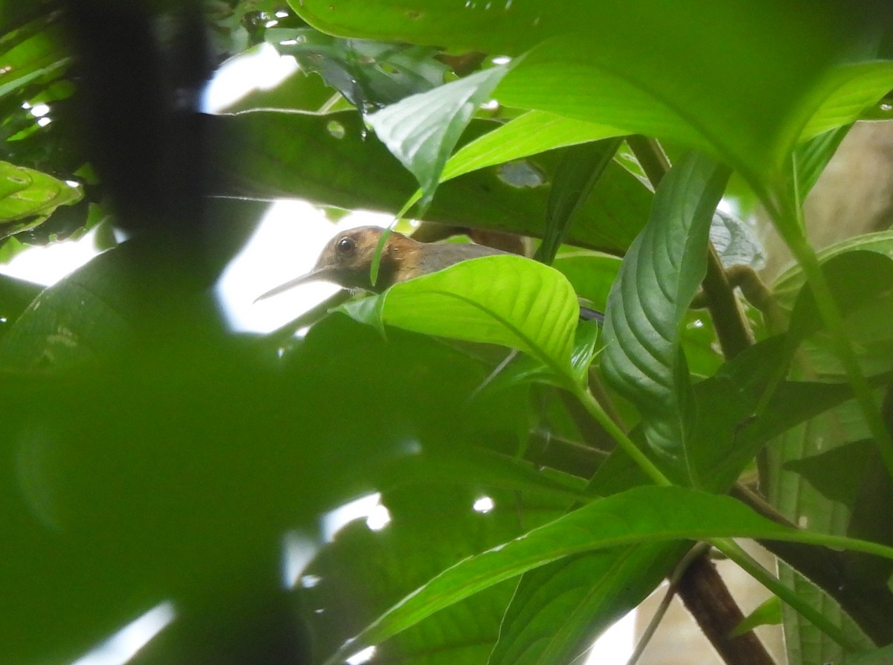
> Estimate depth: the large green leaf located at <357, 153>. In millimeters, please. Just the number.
475
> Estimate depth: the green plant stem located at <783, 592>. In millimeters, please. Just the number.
379
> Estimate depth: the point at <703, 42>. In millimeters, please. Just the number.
235
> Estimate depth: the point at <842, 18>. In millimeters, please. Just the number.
231
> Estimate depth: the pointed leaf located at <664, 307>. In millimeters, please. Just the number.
382
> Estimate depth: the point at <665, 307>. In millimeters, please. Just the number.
382
